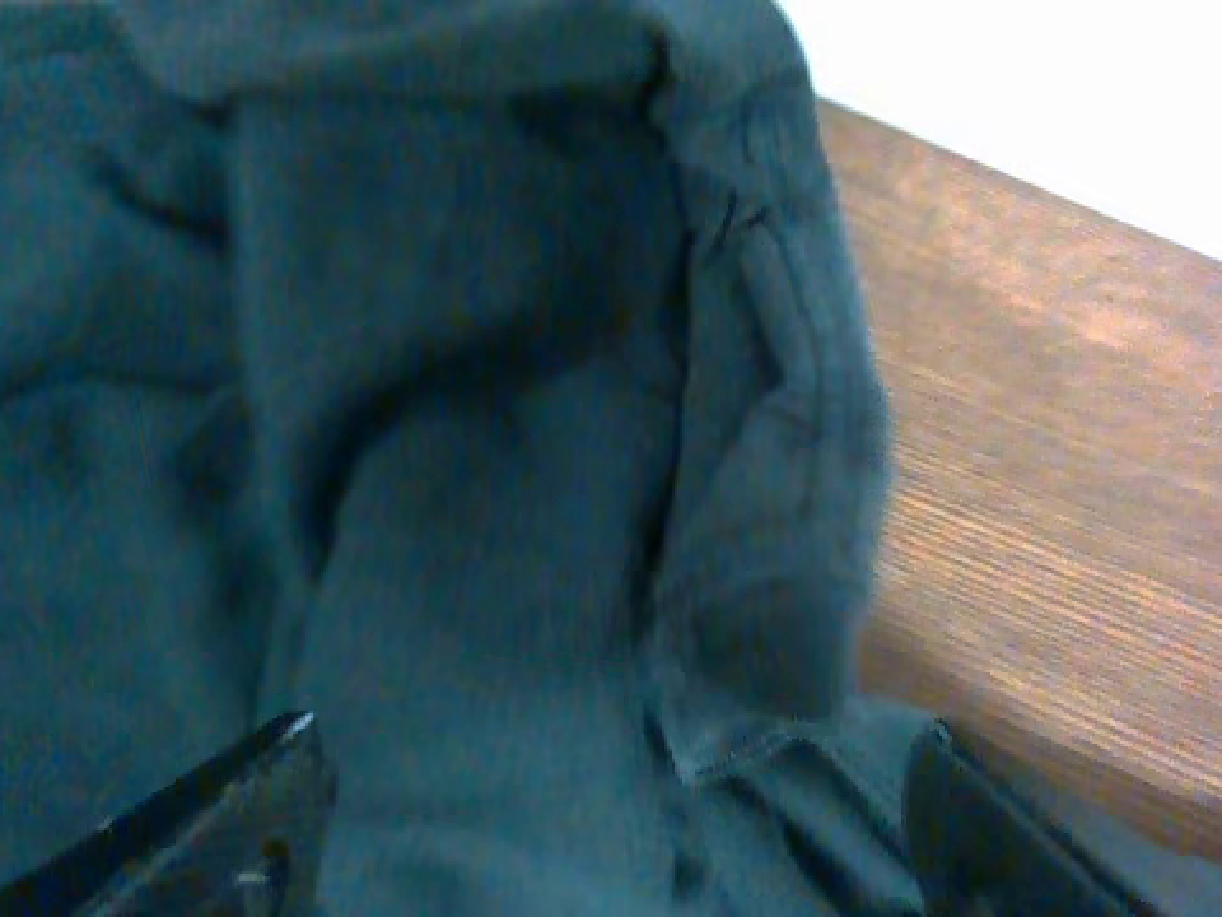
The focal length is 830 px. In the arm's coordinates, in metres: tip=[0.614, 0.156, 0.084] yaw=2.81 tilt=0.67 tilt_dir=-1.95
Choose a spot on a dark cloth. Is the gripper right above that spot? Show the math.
Dark cloth: pixel (350, 403)
Going straight down, the gripper lands at: (602, 719)
Gap right in the image ≈ -0.054 m
Gap up in the image ≈ 0.063 m
Image right, in the arm's axes = (cos(yaw), sin(yaw)) = (cos(2.81), sin(2.81)) = (-0.946, 0.326)
Image up, in the arm's axes = (-sin(yaw), cos(yaw)) = (-0.326, -0.946)
Move = gap right × image right + gap up × image up = -0.054 × (-0.946, 0.326) + 0.063 × (-0.326, -0.946) = (0.031, -0.077) m
New position = tip + move = (0.614, 0.156) + (0.031, -0.077) = (0.645, 0.079) m
Length of the move = √(0.031² + (-0.077)²) = 0.083 m
Lined up (within 0.02 m)? 0.083 ≥ 0.02, so no
